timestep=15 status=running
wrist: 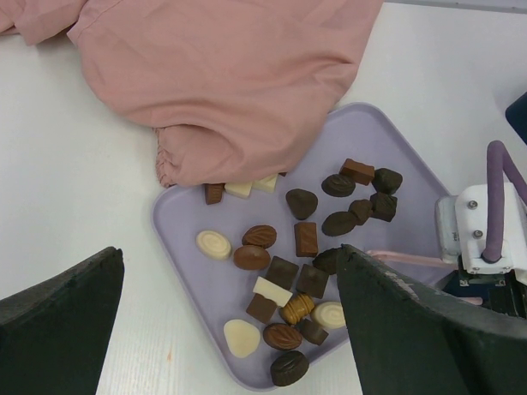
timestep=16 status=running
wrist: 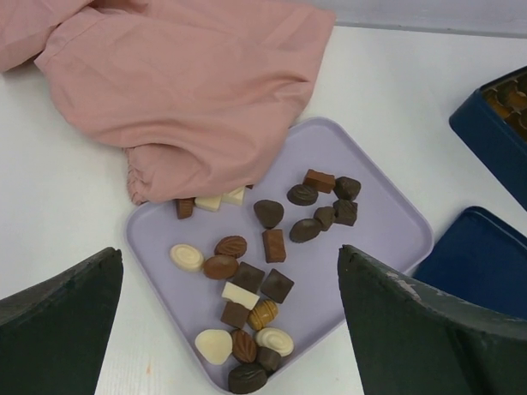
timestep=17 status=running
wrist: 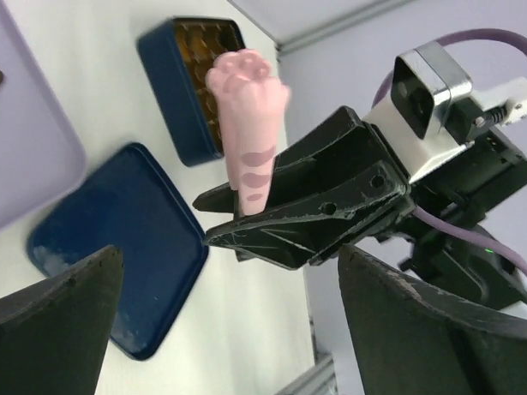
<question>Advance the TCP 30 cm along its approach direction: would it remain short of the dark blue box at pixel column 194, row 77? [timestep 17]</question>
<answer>yes</answer>
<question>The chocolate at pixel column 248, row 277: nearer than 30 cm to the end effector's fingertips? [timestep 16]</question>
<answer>yes</answer>
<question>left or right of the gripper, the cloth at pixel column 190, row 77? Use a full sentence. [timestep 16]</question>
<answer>To reach the cloth at pixel column 190, row 77, the hand has to go left.</answer>
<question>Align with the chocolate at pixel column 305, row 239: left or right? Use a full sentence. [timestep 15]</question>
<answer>The chocolate at pixel column 305, row 239 lies to the gripper's right.</answer>
